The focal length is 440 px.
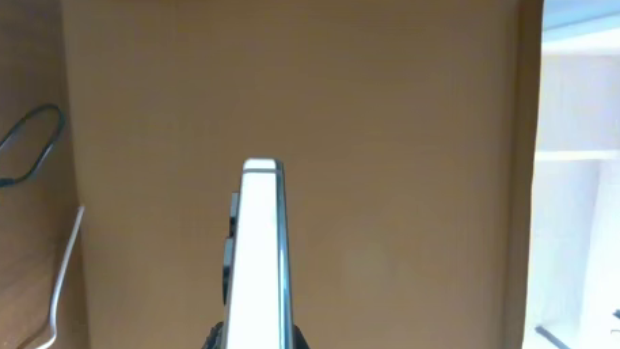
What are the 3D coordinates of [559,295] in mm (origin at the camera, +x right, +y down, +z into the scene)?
(1459, 713, 2706)

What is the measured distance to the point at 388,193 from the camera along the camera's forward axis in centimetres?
78.7

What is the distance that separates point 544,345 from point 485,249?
2.419 m

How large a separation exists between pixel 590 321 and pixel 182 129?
8.918 feet

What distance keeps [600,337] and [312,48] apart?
256.3 cm

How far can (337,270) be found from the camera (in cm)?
79.2

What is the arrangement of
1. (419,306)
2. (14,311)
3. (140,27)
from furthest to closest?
1. (419,306)
2. (140,27)
3. (14,311)

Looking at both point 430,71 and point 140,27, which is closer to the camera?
point 140,27

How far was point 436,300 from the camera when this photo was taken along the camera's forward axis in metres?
0.819

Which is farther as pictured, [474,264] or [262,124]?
[474,264]

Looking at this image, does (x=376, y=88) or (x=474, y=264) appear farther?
(x=474, y=264)

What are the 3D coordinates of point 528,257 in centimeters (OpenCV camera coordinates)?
(37.3, 14.3, 79.0)

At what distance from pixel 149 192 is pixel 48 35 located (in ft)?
0.953

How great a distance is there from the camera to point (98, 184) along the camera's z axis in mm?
737

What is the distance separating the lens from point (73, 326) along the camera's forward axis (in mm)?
702

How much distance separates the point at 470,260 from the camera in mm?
818

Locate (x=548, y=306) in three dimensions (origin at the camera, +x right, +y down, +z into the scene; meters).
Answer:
(1.401, 0.780, 2.710)

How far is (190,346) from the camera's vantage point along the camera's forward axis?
0.786 m

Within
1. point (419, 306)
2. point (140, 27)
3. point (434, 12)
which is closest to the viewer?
point (140, 27)

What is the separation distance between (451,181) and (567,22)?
838 millimetres

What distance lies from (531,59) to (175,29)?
593mm

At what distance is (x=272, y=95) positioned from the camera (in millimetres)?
747

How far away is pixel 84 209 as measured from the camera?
0.740 metres
